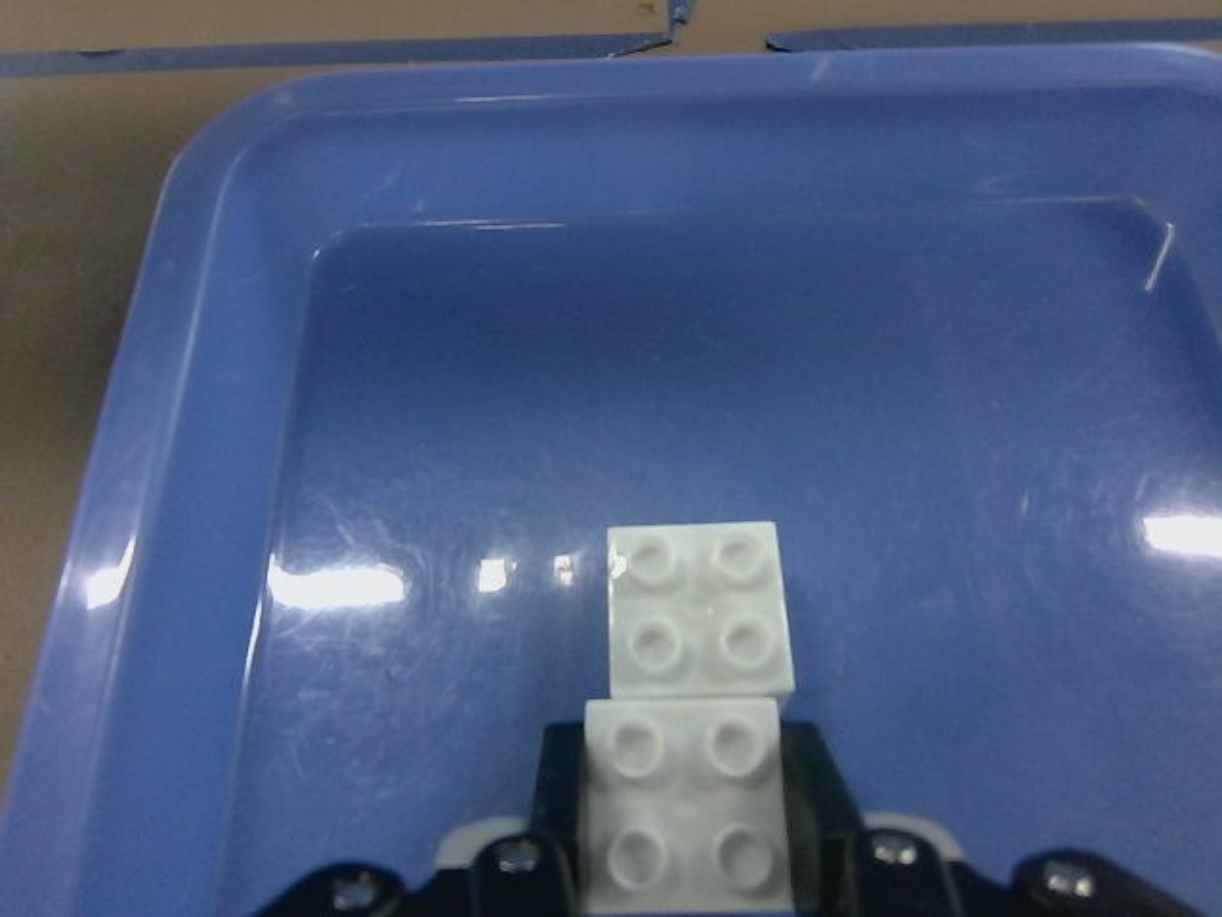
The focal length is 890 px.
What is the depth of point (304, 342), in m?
0.213
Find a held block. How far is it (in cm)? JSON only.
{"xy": [686, 805], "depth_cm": 14.1}
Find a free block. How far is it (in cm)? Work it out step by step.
Pixel: (697, 604)
Edge pixels: (610, 613), (787, 609)
Size in the image = √((787 − 610)² + (613 − 609)²) = 177 px
Actual size ≈ 3.2 cm
Distance from the camera = focal length × actual size / size in the image = 890 × 3.2 / 177 = 16.1 cm
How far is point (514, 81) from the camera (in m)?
0.209
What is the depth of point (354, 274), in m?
0.223
